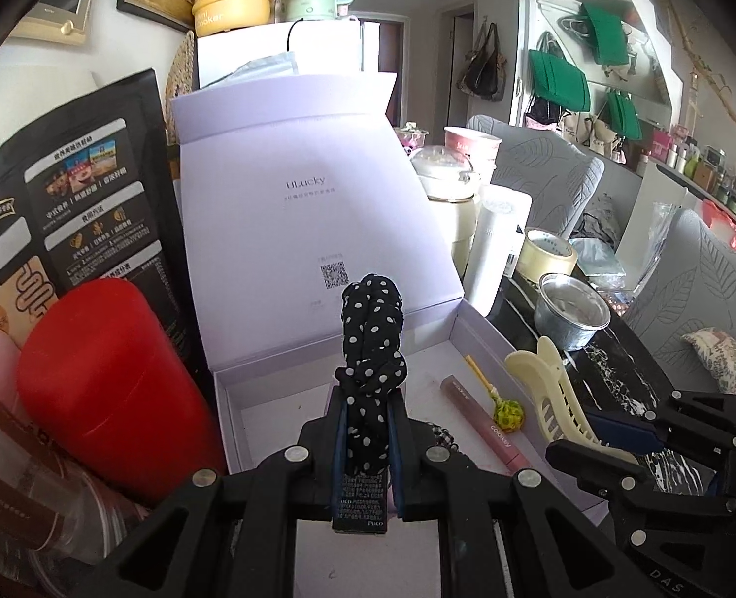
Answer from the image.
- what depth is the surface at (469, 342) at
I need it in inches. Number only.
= 10.6
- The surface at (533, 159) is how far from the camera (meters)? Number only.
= 0.565
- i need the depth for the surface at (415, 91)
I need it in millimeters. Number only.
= 2725
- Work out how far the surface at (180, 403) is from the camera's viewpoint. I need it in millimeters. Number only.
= 139
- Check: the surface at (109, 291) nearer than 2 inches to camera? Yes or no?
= no
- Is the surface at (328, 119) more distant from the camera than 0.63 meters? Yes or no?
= no
